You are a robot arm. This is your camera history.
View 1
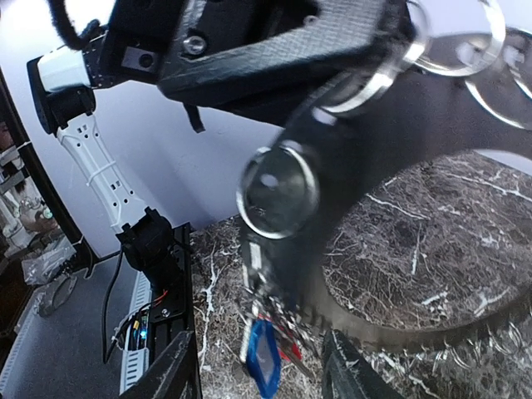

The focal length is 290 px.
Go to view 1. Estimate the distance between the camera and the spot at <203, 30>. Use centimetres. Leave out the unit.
8.2

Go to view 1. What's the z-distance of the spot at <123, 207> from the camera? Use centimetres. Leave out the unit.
40.6

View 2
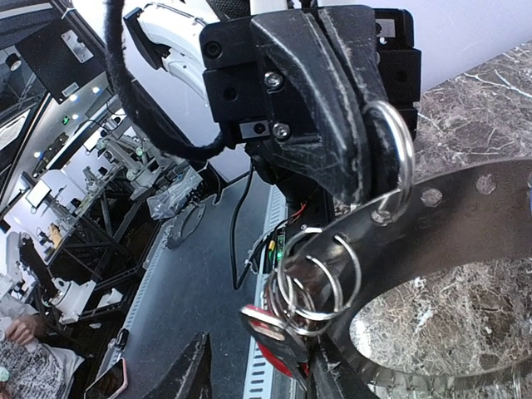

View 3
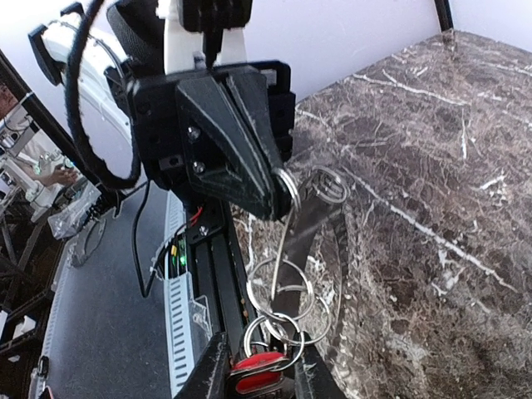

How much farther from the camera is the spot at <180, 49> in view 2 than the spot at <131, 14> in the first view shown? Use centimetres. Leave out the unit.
22.0

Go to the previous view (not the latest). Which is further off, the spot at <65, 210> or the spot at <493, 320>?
spot at <65, 210>

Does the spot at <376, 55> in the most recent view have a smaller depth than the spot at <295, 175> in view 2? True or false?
False

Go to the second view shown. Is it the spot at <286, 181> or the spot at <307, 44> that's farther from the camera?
spot at <286, 181>

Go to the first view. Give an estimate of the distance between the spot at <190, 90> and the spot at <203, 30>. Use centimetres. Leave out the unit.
2.2

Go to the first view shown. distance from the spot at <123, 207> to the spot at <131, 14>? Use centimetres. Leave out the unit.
36.6

